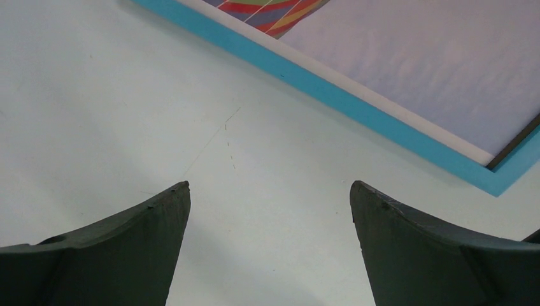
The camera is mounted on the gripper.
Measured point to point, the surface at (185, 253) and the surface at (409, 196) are 273 millimetres apart.
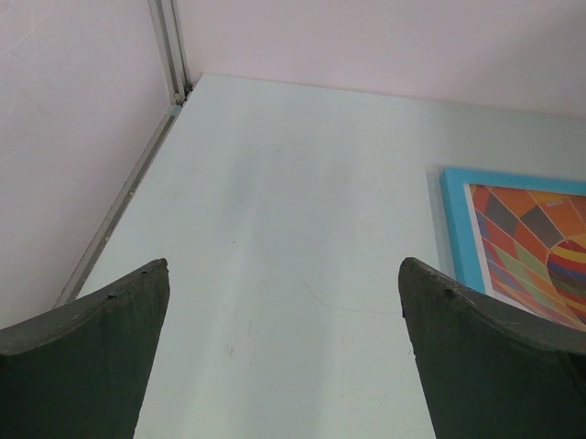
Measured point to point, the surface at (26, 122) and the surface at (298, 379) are 349 millimetres apart.
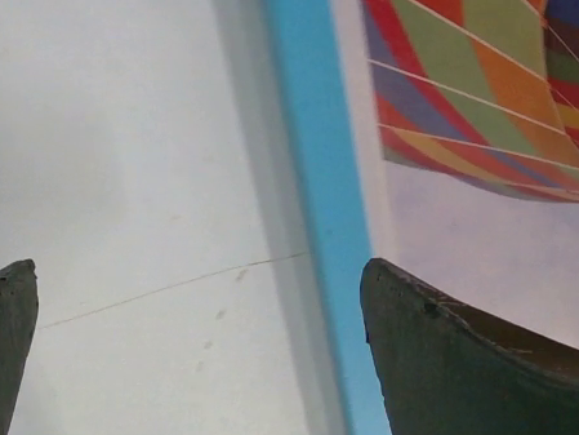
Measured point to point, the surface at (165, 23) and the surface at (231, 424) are 174 millimetres apart.
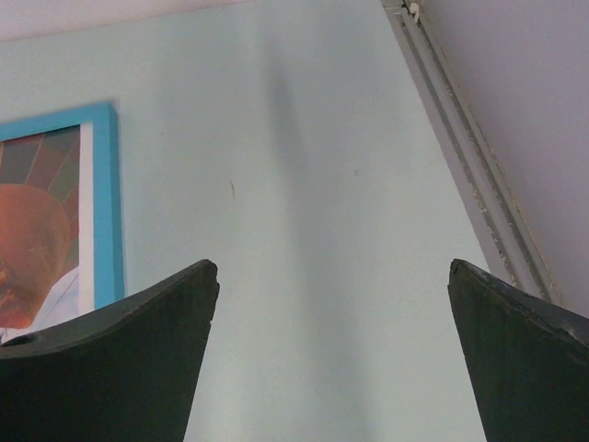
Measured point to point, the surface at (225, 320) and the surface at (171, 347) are 284 millimetres apart.
